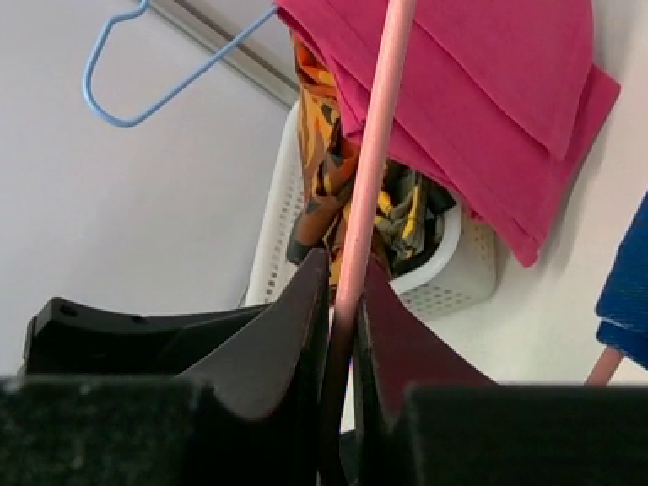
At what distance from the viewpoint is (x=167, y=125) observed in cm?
84.7

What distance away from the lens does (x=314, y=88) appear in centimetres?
56.8

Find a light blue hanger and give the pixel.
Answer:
[210,63]

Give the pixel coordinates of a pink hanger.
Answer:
(387, 68)

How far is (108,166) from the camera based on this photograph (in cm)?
81.0

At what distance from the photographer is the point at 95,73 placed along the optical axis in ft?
2.601

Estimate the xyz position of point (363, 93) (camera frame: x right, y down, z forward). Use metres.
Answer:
(0.026, -0.097, 0.420)

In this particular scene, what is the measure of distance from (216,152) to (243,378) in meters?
0.826

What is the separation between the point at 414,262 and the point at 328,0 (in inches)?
7.96

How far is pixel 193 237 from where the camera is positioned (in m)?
0.877

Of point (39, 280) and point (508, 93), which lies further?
point (39, 280)

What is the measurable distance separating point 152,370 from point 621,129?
1.392 ft

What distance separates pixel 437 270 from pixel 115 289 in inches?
19.14

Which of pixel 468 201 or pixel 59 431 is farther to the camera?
pixel 468 201

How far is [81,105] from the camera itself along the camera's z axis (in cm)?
78.7

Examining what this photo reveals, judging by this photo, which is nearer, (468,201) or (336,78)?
(336,78)

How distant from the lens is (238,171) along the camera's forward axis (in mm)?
906

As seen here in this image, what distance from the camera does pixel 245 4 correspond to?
2.901 ft

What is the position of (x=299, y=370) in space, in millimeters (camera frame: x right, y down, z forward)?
(-3, 17, 93)
